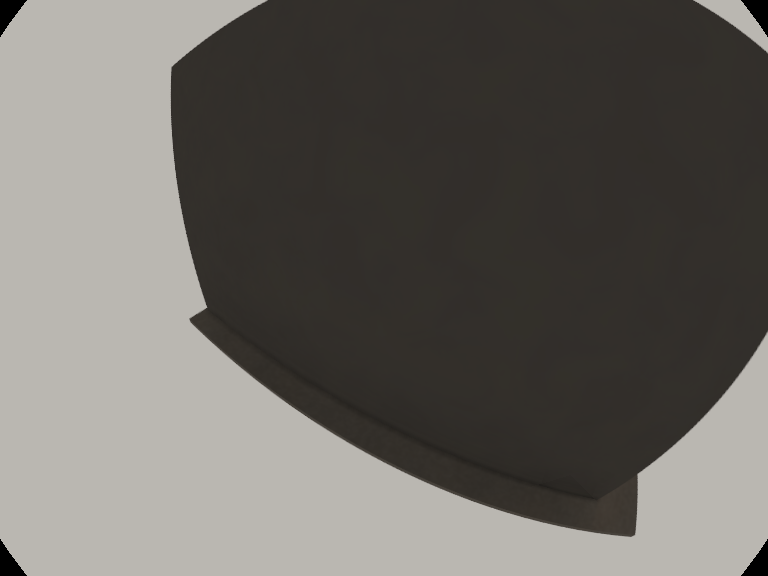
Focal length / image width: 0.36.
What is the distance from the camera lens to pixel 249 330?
2272 millimetres

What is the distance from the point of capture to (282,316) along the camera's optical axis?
6.009 ft

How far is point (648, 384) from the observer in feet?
2.446

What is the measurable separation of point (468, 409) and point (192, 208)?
2.584 meters

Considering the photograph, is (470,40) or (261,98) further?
(261,98)

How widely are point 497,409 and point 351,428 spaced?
1037 millimetres

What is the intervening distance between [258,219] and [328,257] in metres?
0.566

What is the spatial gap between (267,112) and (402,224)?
92.3 cm

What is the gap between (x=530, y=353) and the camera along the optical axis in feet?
3.316

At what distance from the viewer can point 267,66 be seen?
984 mm

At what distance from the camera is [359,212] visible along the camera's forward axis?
1132 mm

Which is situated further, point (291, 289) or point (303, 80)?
point (291, 289)

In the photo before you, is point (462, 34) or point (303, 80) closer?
point (462, 34)

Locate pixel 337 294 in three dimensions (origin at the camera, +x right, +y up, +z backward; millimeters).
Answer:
(-243, -34, -1430)

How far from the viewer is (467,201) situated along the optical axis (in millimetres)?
888

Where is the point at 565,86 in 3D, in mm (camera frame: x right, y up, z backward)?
(541, 601, -542)

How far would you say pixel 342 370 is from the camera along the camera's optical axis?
1747 mm

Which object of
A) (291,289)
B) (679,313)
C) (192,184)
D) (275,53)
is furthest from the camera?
(192,184)

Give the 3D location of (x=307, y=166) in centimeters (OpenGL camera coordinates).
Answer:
(-35.1, 55.8, -115.4)

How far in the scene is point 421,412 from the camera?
5.056 ft

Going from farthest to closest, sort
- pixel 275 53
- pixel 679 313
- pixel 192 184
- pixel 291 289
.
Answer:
pixel 192 184 > pixel 291 289 > pixel 275 53 > pixel 679 313

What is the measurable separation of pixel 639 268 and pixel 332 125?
1280 millimetres

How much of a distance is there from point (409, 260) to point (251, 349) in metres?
1.918
